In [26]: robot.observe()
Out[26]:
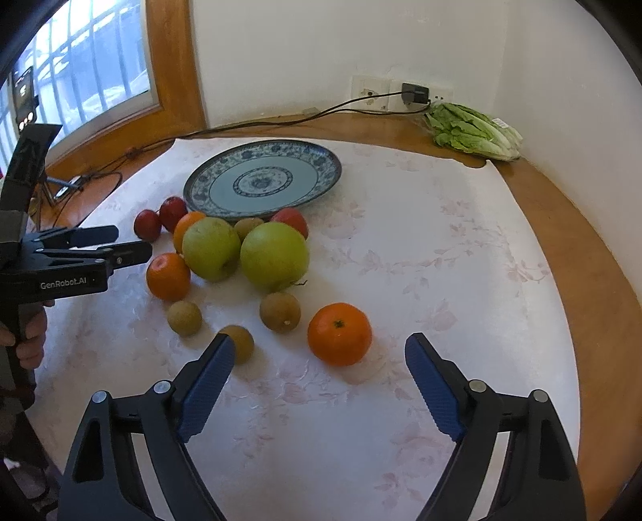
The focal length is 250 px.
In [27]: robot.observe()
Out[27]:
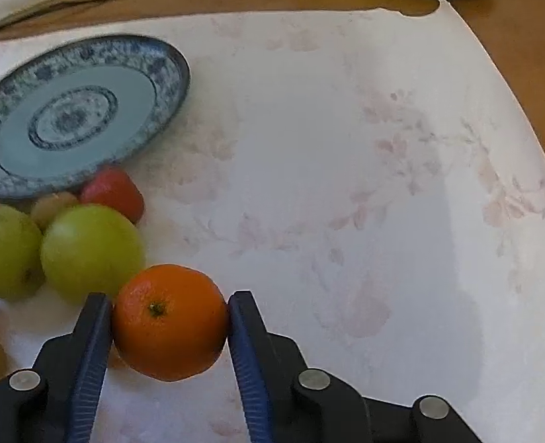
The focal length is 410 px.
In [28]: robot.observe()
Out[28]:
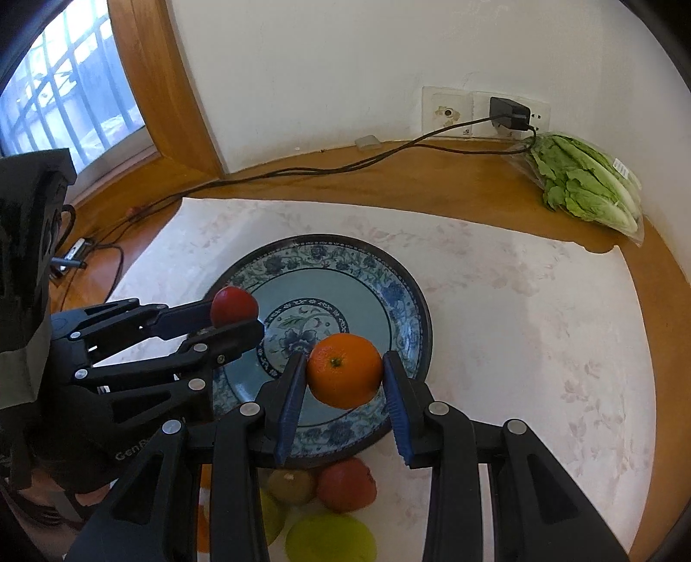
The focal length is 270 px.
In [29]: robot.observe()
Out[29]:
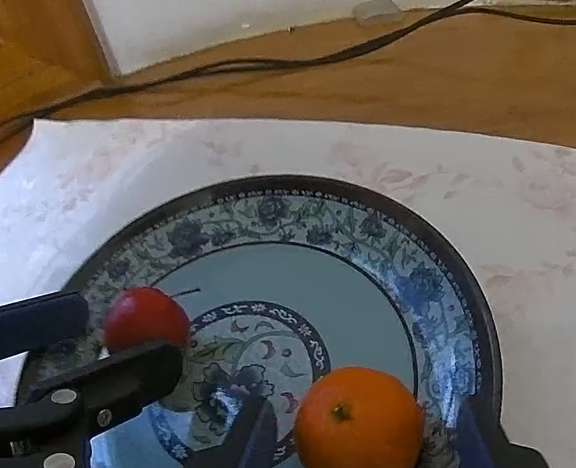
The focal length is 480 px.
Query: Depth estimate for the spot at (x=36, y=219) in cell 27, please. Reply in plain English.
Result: Around 18.1 cm.
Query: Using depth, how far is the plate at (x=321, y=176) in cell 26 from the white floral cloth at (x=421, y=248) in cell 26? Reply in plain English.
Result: Somewhere around 13.5 cm.
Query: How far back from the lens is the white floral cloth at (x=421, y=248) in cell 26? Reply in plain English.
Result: Roughly 19.6 cm from the viewpoint.
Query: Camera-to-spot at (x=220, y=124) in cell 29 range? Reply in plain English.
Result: 30.1 cm.
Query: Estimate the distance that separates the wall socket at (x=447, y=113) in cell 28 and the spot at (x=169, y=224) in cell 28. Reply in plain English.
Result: That's roughly 45.9 cm.
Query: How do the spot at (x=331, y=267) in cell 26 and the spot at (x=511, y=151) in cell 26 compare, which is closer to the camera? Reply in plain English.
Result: The spot at (x=331, y=267) in cell 26 is nearer.
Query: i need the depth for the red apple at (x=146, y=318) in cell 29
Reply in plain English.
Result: I'd estimate 15.5 cm.
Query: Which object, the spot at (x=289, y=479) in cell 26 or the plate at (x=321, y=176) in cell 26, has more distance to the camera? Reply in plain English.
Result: My answer is the plate at (x=321, y=176) in cell 26.
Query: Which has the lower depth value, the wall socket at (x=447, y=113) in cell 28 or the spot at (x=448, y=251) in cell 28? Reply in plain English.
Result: I'd say the spot at (x=448, y=251) in cell 28.
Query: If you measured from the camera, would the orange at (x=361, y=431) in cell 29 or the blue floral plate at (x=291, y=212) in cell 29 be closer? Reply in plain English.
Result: The orange, by the look of it.
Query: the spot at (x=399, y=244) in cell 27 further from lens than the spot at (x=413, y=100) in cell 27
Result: No.
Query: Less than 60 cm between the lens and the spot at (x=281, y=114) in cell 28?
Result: Yes.
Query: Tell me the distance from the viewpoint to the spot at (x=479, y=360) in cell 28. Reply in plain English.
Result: Roughly 16.0 cm from the viewpoint.
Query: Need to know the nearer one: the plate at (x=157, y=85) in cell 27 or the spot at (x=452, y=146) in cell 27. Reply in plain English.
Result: It's the spot at (x=452, y=146) in cell 27.
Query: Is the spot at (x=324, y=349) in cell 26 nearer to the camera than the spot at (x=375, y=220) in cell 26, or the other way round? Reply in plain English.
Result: the spot at (x=324, y=349) in cell 26
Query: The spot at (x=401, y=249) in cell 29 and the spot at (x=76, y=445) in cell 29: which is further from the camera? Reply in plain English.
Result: the spot at (x=401, y=249) in cell 29
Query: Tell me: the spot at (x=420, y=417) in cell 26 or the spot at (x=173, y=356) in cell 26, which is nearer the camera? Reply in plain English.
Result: Closer: the spot at (x=420, y=417) in cell 26
